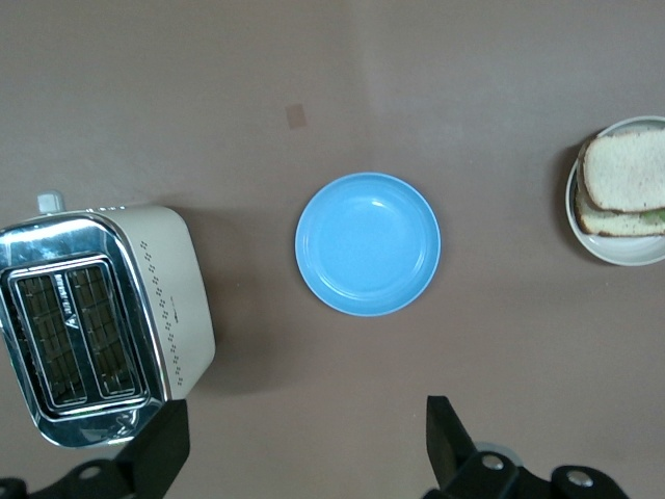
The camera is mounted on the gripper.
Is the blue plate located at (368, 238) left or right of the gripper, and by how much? right by 5.5 centimeters
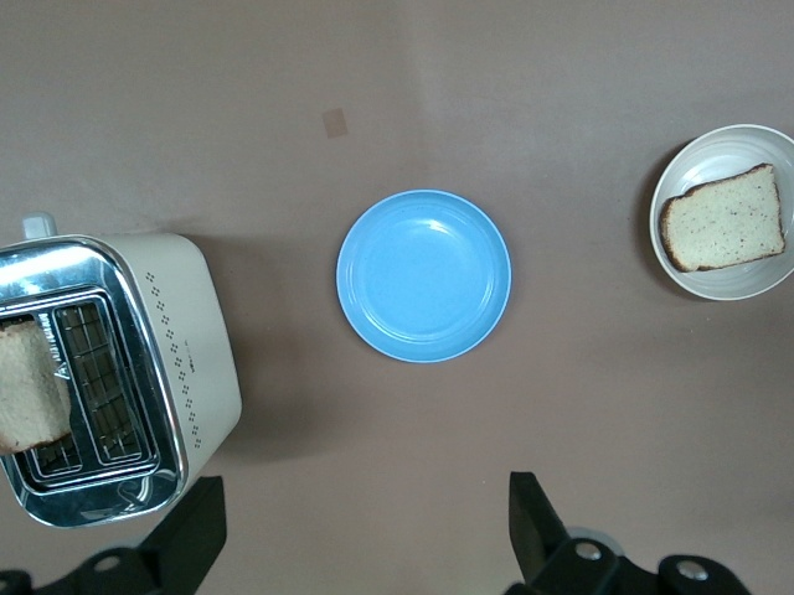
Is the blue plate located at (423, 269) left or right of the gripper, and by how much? right by 3.6 centimeters
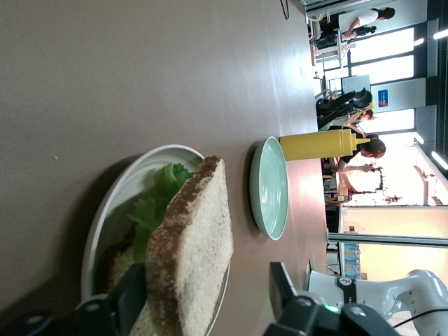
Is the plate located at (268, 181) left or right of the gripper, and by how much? right by 9.8 centimeters
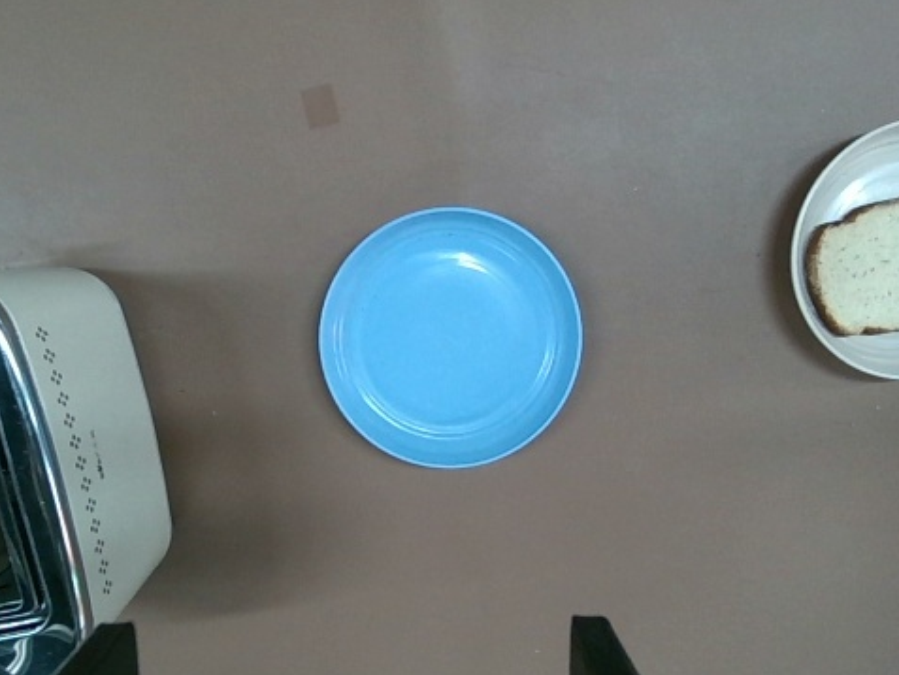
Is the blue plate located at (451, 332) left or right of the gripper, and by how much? right by 4.5 centimeters
